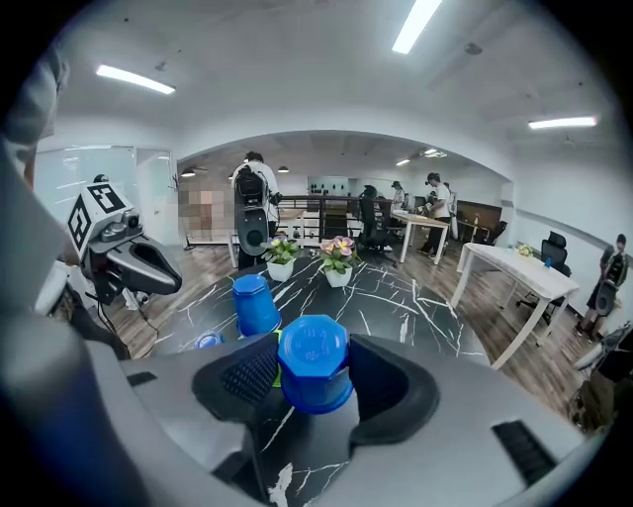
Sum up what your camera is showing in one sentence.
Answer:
A gripper holds a blue cup over a dark marble-patterned table with another blue cup and two potted flowers, in a large room with people in the background.
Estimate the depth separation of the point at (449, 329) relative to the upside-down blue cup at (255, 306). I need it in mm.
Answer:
89 mm.
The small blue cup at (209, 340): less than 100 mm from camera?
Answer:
No.
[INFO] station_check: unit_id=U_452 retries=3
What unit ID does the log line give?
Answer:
U_452
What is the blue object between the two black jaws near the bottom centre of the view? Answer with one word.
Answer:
Cup
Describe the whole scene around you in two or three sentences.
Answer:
My black gripper jaws are holding a blue cup above a dark table with white marble-like veins, where another blue cup and two flowering plants in white pots stand. To the left is another device with a black-and-white square marker on it. Behind the table is a bright room with a wood-look floor, pale tables, black office chairs and several people.
